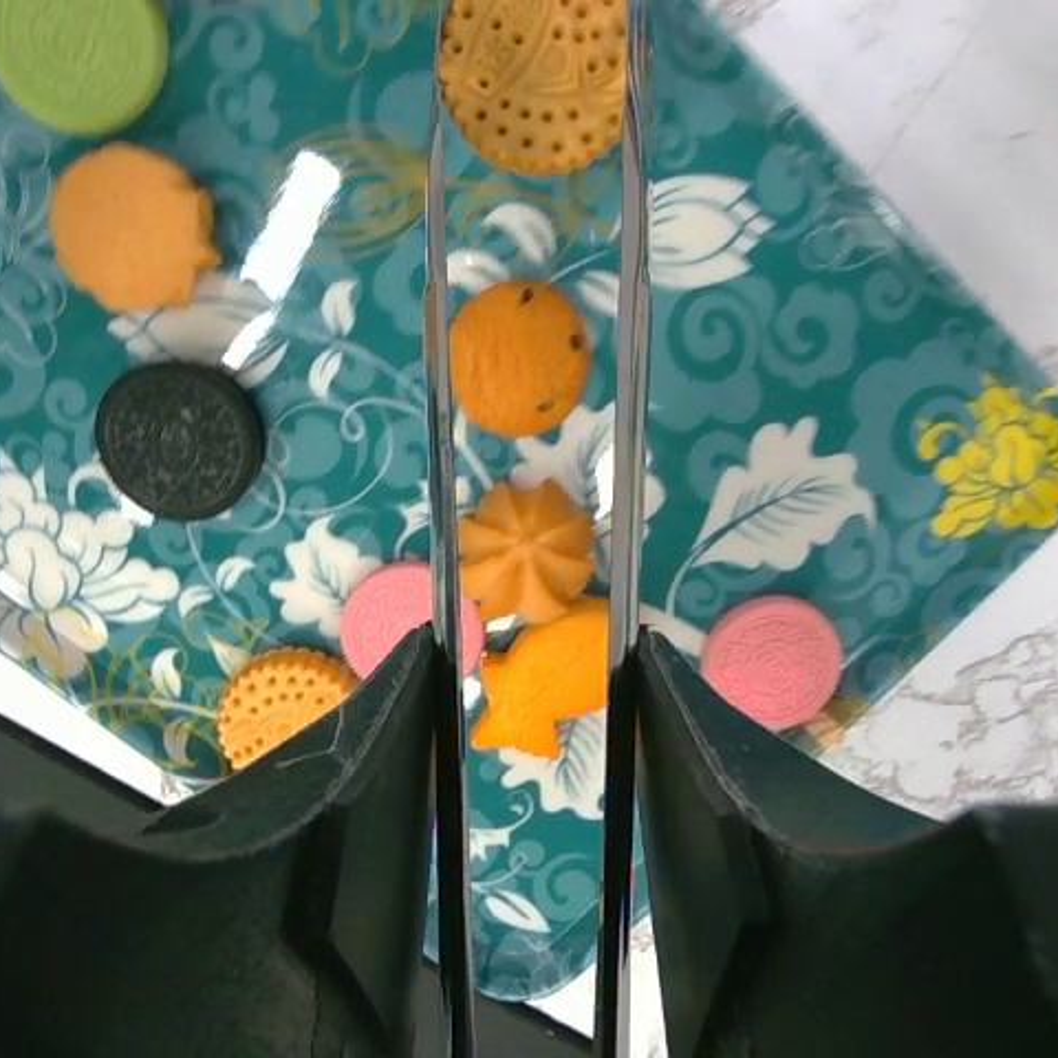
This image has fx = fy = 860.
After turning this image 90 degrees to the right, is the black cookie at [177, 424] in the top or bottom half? Top.
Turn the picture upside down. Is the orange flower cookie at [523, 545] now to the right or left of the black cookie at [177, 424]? Left.
